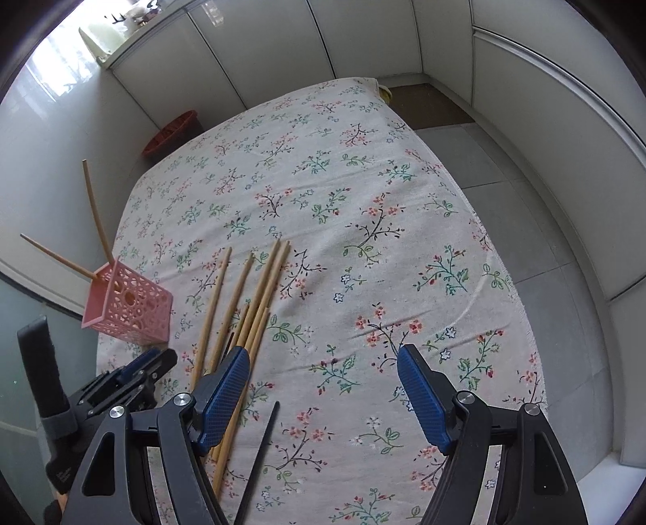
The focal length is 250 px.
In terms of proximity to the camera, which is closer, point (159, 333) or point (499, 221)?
point (159, 333)

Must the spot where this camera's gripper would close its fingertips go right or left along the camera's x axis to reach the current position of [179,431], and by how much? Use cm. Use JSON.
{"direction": "left", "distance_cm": 4.5}

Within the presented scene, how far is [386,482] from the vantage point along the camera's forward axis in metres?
0.144

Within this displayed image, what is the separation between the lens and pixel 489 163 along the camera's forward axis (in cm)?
58.1

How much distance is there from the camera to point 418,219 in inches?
8.76

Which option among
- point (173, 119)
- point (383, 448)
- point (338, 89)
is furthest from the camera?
point (173, 119)

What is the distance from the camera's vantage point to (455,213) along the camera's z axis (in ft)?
0.705

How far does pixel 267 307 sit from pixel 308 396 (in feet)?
0.305

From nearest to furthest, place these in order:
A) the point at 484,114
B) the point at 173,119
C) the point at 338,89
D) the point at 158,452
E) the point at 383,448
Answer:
the point at 383,448 → the point at 158,452 → the point at 338,89 → the point at 484,114 → the point at 173,119

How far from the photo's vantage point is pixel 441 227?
0.213m

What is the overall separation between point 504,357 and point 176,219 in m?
0.460

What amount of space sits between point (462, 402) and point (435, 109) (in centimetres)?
106.3

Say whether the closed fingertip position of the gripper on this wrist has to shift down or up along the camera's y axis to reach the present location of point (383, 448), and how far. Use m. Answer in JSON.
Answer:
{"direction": "down", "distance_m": 0.089}

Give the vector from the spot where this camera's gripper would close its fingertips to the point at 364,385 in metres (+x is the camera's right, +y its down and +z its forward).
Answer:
(0.030, 0.043, 0.053)

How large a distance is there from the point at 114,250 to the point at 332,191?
476 millimetres

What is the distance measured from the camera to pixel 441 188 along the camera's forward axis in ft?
0.757

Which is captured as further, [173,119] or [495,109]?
[173,119]

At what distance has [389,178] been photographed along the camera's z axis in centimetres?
25.2

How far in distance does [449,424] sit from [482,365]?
0.417ft

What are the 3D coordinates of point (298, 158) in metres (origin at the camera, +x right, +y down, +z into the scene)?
(-0.035, -0.171, 0.309)

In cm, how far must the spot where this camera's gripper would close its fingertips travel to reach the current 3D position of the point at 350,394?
7.6

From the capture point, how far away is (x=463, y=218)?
21.2 centimetres

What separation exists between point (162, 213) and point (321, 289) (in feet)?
1.128

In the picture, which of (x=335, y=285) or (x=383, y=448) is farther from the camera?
(x=335, y=285)

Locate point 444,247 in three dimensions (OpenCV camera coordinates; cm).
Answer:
(10.9, -3.3, 20.5)

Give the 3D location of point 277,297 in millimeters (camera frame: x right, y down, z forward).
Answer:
(-45, 13, 237)

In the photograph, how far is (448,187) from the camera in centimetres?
23.6
